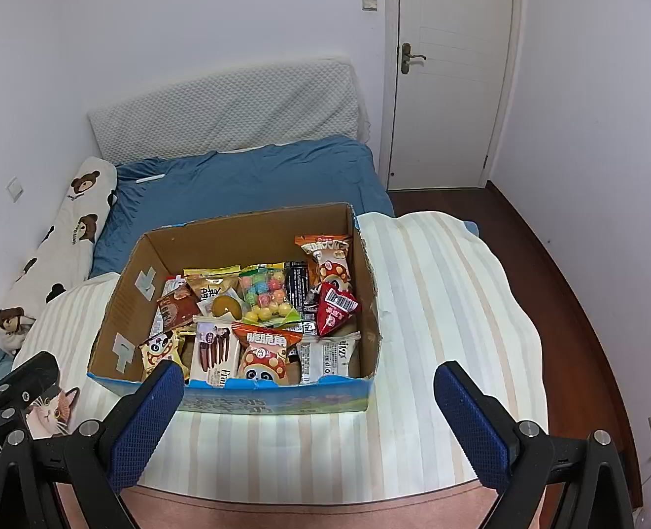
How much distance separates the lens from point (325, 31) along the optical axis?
1254 mm

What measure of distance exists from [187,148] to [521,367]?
5.741 feet

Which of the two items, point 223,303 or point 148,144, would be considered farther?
point 148,144

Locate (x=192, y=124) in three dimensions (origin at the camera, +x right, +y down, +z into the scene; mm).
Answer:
(-713, -773, 1423)

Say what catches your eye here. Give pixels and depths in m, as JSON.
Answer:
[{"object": "white chocolate-stick pack", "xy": [211, 352], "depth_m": 0.334}, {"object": "open cardboard box", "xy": [122, 296], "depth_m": 0.358}, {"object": "red triangular pack", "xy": [334, 308], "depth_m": 0.338}, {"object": "candy-ball bag", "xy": [268, 293], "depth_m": 0.363}, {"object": "white door", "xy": [452, 64], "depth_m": 1.440}]

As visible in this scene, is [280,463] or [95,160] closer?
[280,463]

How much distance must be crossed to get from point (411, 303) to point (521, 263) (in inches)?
63.40

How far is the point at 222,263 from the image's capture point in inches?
18.49

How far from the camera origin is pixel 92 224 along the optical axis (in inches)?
41.01

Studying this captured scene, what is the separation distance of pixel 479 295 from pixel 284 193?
94.4cm

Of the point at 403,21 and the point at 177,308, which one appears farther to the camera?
the point at 403,21

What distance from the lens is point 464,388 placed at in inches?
3.41

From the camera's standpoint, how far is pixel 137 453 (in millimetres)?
62

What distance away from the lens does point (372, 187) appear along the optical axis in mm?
1182

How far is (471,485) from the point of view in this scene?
257 millimetres

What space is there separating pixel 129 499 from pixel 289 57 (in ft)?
5.84

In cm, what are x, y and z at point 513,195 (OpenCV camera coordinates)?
(136.9, -50.8, 187.0)

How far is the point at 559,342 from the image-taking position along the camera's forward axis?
1.24m
